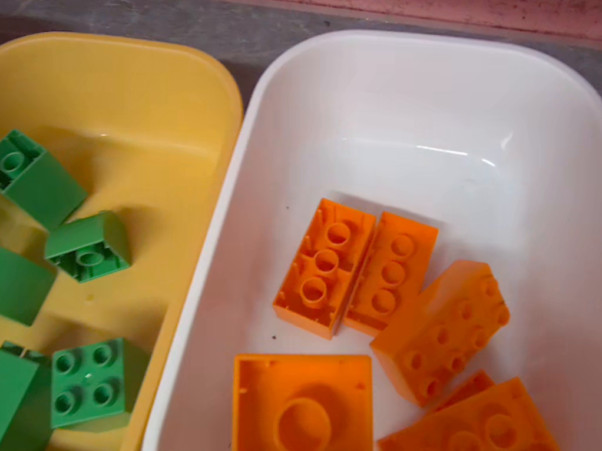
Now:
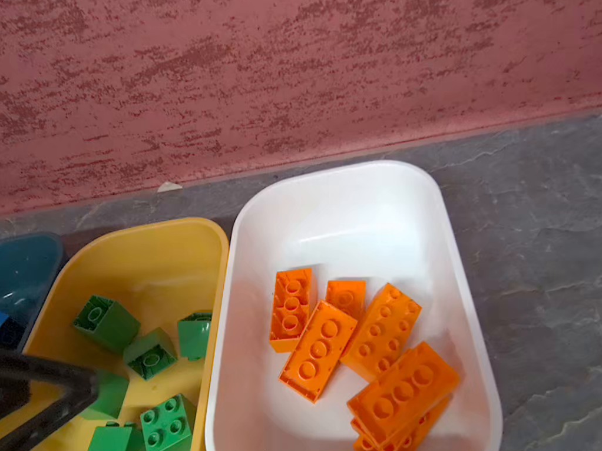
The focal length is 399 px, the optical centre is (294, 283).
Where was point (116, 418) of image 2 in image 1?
[26, 328]
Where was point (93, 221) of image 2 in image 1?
[44, 6]
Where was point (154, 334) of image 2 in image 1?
[101, 219]
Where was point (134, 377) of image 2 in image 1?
[61, 274]
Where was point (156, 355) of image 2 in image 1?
[98, 255]
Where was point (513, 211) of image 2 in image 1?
out of view
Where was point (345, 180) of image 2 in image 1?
[453, 64]
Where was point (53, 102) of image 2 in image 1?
out of view
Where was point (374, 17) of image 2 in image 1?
out of view
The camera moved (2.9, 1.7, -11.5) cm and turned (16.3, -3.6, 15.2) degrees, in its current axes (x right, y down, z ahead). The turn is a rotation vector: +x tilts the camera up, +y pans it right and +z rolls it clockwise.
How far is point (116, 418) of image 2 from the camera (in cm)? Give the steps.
Same point in image 1: (26, 328)
Lens distortion: small, but non-square pixels can throw off triangulation
Depth ~ 32.8 cm
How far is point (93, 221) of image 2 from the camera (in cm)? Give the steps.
Same point in image 1: (44, 6)
Lens distortion: small, but non-square pixels can throw off triangulation
Depth ~ 50.5 cm
